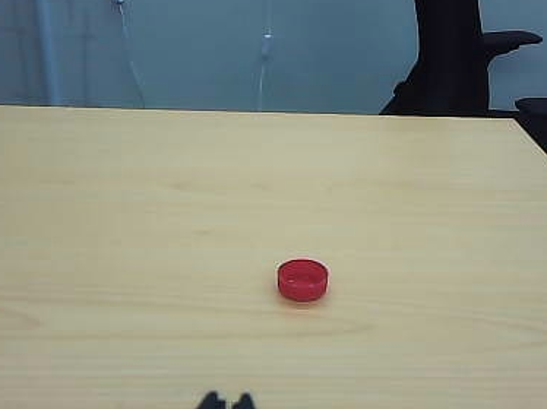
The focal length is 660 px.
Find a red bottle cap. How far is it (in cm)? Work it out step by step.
Pixel: (303, 276)
Opposite edges: (278, 280), (326, 280)
Apparent size = 326 - 278 = 48 px
Real size: about 3.0 cm
Depth = focal length * real size / apparent size = 660 * 3.0 / 48 = 41.2 cm
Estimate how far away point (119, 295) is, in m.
0.415
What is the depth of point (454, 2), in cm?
124.9
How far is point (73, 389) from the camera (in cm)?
34.0
